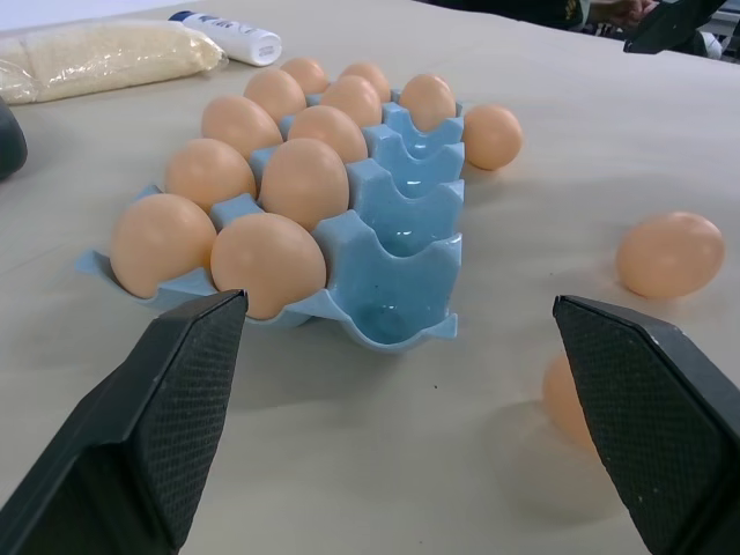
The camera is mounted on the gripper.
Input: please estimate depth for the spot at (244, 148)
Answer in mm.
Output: 230 millimeters
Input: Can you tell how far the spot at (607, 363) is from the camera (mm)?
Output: 82 millimeters
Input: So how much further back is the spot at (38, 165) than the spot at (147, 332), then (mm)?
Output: 196 millimeters
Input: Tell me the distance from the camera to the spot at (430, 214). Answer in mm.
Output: 215 millimeters
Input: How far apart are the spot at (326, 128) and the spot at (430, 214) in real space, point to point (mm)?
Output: 66 millimeters
